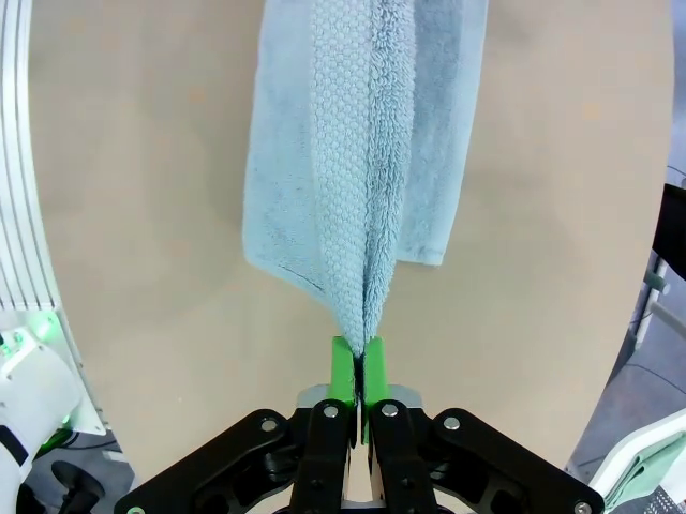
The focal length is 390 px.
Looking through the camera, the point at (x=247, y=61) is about 23.8 centimeters away.
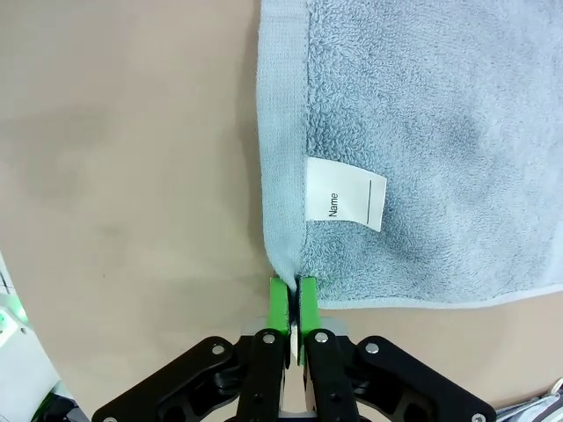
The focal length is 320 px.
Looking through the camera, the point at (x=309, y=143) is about 12.7 centimeters away.
